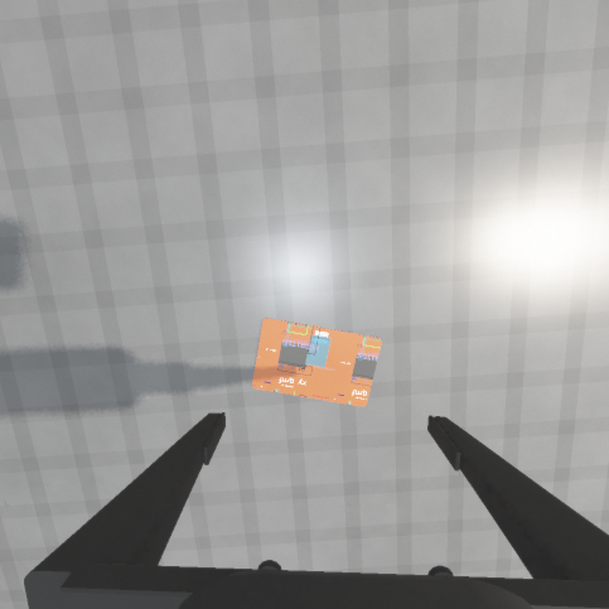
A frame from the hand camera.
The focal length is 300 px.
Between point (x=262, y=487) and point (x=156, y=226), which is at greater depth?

point (x=262, y=487)

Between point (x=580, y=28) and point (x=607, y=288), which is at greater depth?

point (x=607, y=288)

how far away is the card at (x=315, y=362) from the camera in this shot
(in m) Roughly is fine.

0.22 metres

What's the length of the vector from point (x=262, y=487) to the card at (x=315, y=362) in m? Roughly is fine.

0.11 metres

